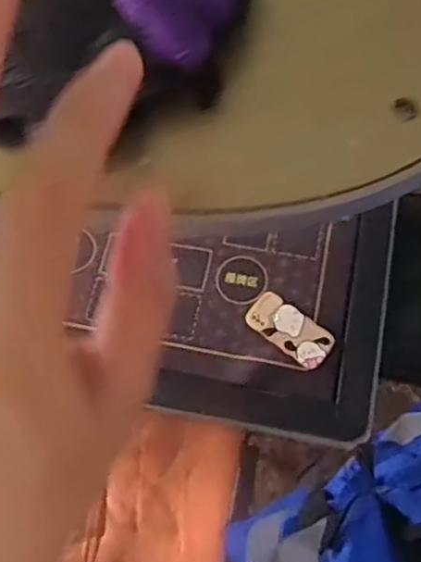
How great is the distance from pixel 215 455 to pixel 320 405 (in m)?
0.29

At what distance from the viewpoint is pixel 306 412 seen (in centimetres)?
121.0

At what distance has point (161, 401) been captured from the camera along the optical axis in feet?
3.98

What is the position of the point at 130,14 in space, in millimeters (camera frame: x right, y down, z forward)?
(-22, -74, 178)

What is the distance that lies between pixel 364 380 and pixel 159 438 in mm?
479

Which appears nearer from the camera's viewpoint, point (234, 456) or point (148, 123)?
point (148, 123)

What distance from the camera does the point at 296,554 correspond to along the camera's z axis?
0.41m

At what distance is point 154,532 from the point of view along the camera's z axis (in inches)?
53.00

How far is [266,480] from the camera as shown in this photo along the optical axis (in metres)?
1.88

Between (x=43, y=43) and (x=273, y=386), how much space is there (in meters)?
1.08

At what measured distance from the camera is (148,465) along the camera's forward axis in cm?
142.3

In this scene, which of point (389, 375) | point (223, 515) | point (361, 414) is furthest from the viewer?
point (389, 375)

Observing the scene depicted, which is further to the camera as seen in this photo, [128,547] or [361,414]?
[128,547]

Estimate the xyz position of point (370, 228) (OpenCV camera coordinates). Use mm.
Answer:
(319, -105, 1279)

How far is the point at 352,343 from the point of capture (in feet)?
4.07

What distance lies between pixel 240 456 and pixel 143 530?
247 mm

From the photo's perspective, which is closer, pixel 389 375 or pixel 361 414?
pixel 361 414

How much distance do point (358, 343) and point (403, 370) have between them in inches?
17.26

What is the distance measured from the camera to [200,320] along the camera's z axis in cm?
128.1

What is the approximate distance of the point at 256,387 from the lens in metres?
1.22

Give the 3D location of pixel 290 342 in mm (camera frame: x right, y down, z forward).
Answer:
(154, 117, 1241)

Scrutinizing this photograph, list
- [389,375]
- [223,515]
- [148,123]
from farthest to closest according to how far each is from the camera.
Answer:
[389,375]
[223,515]
[148,123]

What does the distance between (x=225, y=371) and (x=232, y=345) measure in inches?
2.24
